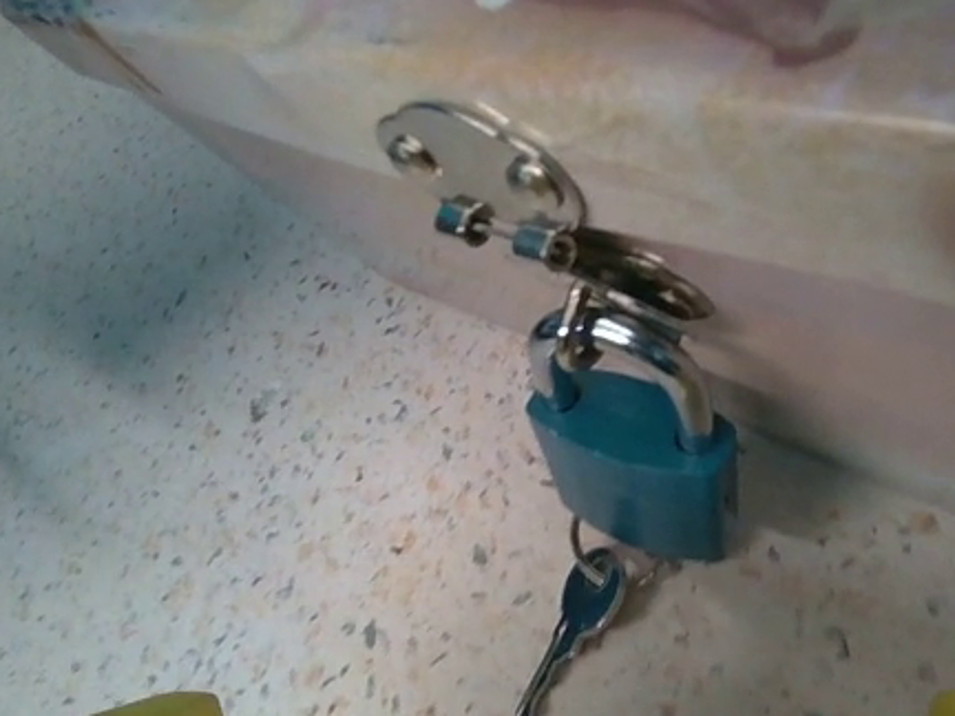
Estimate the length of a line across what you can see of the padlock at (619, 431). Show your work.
True span ≈ 2.4 cm
Opposite edges: (535, 429), (734, 436)
Span in the image = √((734 − 535)² + (436 − 429)²) = 199 px
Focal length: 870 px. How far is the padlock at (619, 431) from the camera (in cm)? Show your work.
Depth = focal length × true span ÷ span in the image = 870 × 2.4 ÷ 199 = 10.5 cm
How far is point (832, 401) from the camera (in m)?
0.095
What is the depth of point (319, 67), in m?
0.074
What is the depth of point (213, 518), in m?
0.198
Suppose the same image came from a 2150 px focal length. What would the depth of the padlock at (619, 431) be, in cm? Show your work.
Depth = focal length × true span ÷ span in the image = 2150 × 2.4 ÷ 199 = 25.9 cm
